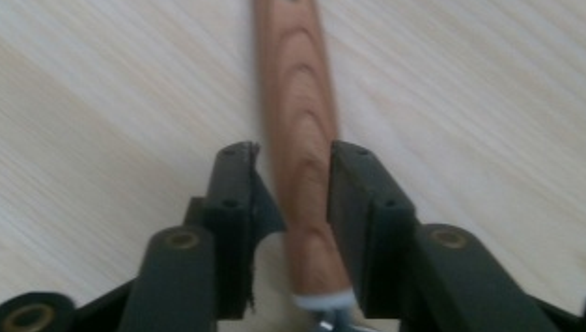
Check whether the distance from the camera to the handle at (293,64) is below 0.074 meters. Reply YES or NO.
NO
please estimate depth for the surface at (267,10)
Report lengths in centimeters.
13.8
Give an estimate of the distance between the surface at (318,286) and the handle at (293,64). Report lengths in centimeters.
7.2
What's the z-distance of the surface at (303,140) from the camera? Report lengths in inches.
4.8
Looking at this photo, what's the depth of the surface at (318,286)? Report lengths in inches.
4.6
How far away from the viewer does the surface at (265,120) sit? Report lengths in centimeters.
14.5
